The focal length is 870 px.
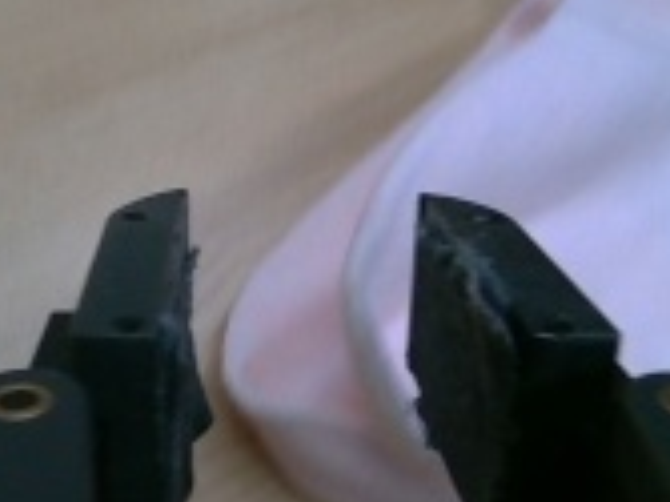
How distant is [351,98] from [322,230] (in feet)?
0.139

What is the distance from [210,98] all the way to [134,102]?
0.016 m

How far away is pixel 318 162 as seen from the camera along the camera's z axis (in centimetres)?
17.0

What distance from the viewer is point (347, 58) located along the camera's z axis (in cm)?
18.8

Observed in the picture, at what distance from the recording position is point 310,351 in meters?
0.137

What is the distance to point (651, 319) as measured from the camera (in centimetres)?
17.4

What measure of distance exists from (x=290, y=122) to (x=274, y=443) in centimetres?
6.9

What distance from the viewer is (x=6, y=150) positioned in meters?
0.142

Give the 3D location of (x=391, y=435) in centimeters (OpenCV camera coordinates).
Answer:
(0.8, 2.7, 13.0)

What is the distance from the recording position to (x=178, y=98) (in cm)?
16.3

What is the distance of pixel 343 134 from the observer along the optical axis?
0.176 metres

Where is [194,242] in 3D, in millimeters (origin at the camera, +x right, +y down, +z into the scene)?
(-25, -1, 148)

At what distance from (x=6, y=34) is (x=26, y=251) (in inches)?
1.81

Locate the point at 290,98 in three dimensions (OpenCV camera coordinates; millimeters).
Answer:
(-9, -31, 175)

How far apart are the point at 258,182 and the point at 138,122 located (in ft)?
0.081

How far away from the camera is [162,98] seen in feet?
0.530

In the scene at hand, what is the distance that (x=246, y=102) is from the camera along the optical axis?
0.557 feet
